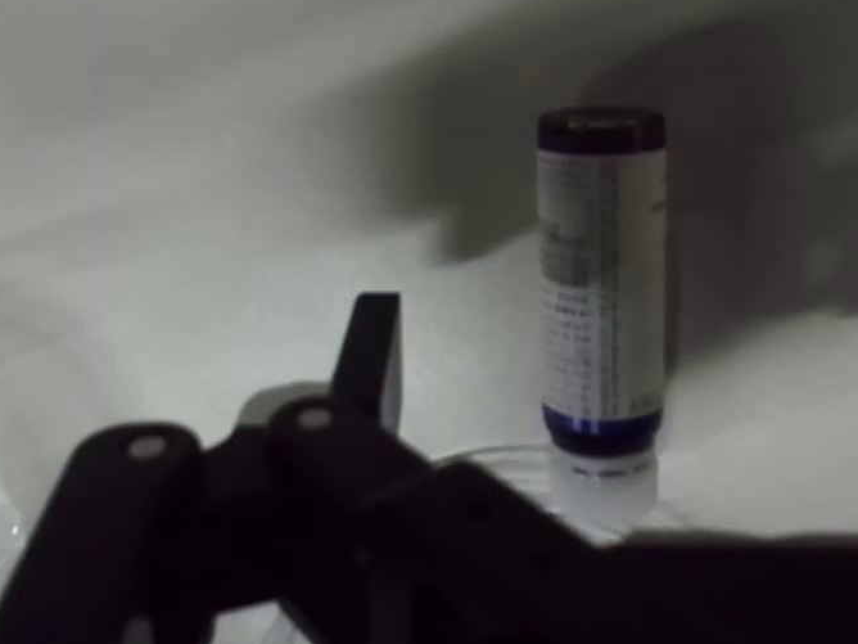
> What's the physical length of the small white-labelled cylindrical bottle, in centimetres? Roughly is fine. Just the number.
7
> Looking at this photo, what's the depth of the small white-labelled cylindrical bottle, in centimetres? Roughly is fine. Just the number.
18
